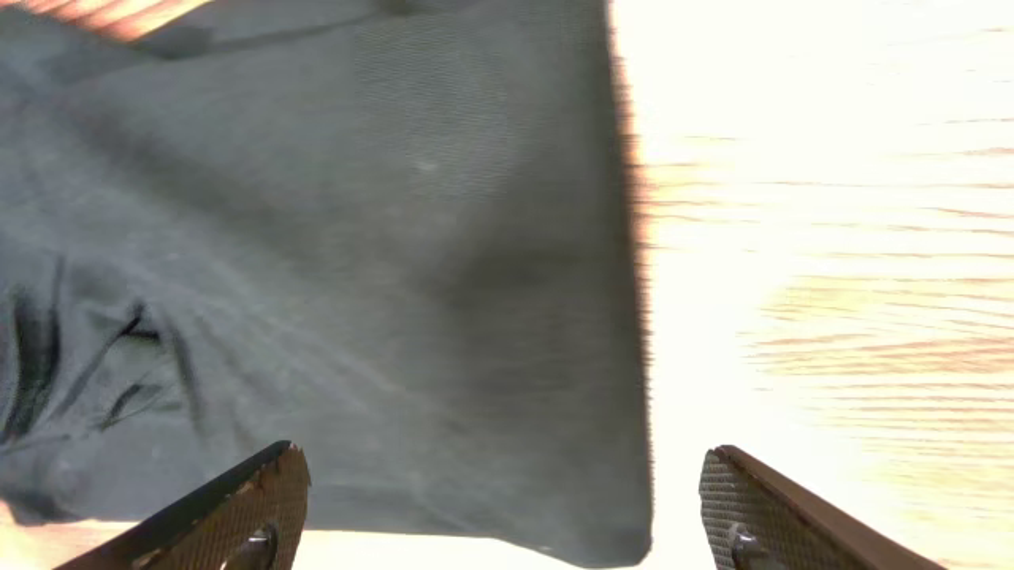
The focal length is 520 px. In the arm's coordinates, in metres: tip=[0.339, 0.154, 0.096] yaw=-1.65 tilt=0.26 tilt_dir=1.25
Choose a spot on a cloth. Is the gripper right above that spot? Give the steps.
Cloth: at (319, 268)
Where the gripper would land: (573, 279)
Offset right in the image ~ -0.107 m
Offset up in the image ~ -0.005 m (measured in the arm's xy plane; from this camera angle, the point appears above the landing spot)
Image right, in the arm's axes = (cos(yaw), sin(yaw)) = (cos(-1.65), sin(-1.65)) = (-0.079, -0.997)
Image up, in the arm's axes = (-sin(yaw), cos(yaw)) = (0.997, -0.079)
Move = offset right * image right + offset up * image up = -0.107 * (-0.079, -0.997) + (-0.005) * (0.997, -0.079) = (0.003, 0.107) m
Target = tip + move = (0.339, 0.154) + (0.003, 0.107) = (0.342, 0.261) m
Length of the move = sqrt(0.003**2 + 0.107**2) = 0.107 m
Lined up (within 0.02 m)? 0.107 >= 0.02, so no
